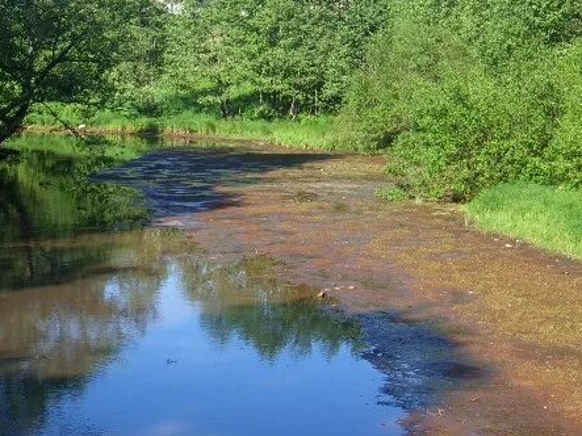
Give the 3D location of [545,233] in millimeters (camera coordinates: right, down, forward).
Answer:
(5130, 293, 19409)

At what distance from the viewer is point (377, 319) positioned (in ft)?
47.0

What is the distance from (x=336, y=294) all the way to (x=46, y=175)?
21611 millimetres

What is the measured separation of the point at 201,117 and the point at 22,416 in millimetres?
47800

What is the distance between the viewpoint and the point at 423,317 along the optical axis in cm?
1442

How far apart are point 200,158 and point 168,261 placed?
23218mm

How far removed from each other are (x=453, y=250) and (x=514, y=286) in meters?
3.25

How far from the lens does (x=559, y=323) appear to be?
13654 mm

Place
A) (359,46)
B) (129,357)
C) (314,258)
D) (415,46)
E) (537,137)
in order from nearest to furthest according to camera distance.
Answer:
(129,357) → (314,258) → (537,137) → (415,46) → (359,46)

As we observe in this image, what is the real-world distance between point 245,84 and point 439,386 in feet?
150

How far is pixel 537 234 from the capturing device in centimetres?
1961

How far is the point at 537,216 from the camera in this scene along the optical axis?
67.1 ft

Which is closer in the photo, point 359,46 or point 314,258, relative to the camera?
point 314,258

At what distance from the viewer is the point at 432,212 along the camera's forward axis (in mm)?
24175

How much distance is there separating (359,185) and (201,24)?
2979 centimetres

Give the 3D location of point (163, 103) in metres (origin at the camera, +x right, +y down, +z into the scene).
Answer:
(-7.78, -7.02, 56.82)

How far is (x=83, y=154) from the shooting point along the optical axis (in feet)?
140

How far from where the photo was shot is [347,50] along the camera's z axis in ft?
174

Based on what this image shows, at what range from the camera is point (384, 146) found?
4322 cm

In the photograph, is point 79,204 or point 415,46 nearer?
point 79,204

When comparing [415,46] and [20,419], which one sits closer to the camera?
[20,419]

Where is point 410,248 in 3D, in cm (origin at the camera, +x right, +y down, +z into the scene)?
(242, 62, 1935)

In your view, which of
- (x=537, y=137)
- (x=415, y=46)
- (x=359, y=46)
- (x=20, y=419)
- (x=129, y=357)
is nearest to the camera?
(x=20, y=419)
